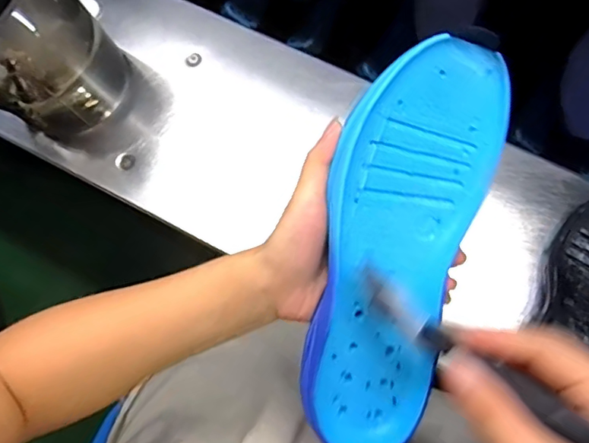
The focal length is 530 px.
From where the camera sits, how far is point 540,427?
21.5 centimetres

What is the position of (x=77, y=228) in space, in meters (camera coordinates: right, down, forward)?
(-0.598, 0.018, 1.503)

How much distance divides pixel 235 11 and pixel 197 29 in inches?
2.93

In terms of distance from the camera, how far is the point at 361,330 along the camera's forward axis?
0.329m

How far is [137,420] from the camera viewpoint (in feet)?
1.603

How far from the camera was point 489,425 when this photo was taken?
0.224 metres

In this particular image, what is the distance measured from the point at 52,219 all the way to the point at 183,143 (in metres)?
1.034

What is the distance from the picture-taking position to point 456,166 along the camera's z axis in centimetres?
31.7

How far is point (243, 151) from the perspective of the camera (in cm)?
59.6

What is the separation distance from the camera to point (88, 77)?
572 millimetres

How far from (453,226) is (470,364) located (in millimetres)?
106

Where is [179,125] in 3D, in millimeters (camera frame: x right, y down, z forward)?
(-127, -107, 592)

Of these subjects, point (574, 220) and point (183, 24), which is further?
point (183, 24)

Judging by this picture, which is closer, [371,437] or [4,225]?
[371,437]

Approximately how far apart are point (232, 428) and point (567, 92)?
487 millimetres

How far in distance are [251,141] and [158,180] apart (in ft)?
0.361

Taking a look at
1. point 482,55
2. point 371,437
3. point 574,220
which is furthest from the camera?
point 574,220

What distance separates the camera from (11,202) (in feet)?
4.726

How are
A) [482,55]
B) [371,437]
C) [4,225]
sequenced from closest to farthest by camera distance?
1. [482,55]
2. [371,437]
3. [4,225]

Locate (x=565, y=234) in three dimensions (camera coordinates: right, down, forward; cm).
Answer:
(26.1, 1.3, 49.3)

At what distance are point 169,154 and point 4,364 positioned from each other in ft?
0.997

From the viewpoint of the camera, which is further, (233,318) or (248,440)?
(248,440)

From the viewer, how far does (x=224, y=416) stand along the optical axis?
17.56 inches
